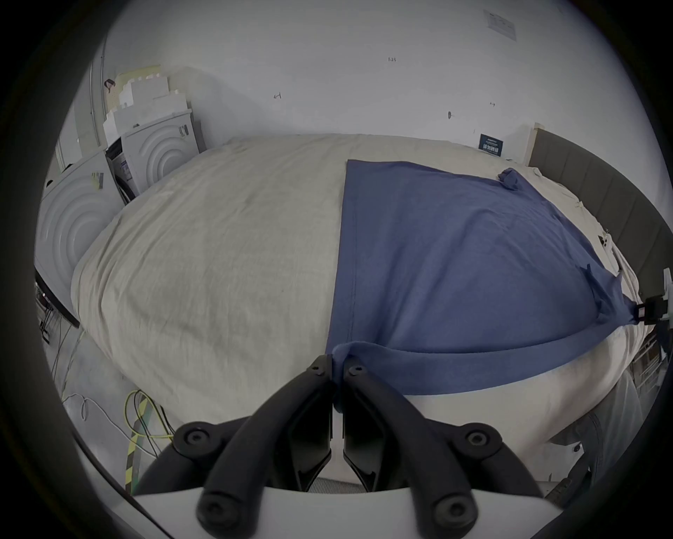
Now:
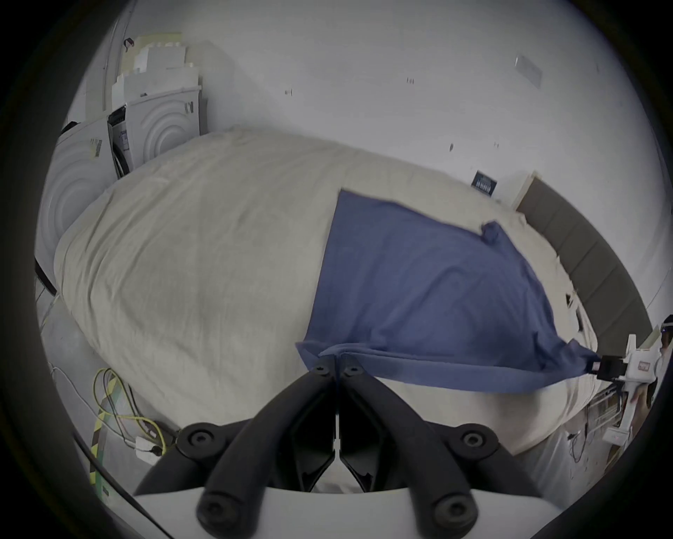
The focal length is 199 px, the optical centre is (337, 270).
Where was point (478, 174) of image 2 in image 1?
[483, 136]
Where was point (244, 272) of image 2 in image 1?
[255, 242]
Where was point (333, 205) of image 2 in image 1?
[343, 173]
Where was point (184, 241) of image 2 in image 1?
[191, 231]
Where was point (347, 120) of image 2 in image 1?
[340, 110]
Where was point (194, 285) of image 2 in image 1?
[201, 265]
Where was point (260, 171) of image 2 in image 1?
[263, 164]
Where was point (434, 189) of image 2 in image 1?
[441, 153]
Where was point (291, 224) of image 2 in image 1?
[301, 194]
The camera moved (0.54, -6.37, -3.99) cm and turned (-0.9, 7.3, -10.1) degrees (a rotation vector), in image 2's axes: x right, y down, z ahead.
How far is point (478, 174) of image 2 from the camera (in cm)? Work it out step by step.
Same point in image 1: (483, 136)
Lens distortion: too large to triangulate
Depth ~ 92.3 cm
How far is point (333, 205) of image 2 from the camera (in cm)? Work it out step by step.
Same point in image 1: (343, 173)
Lens distortion: too large to triangulate
Depth ~ 42.1 cm
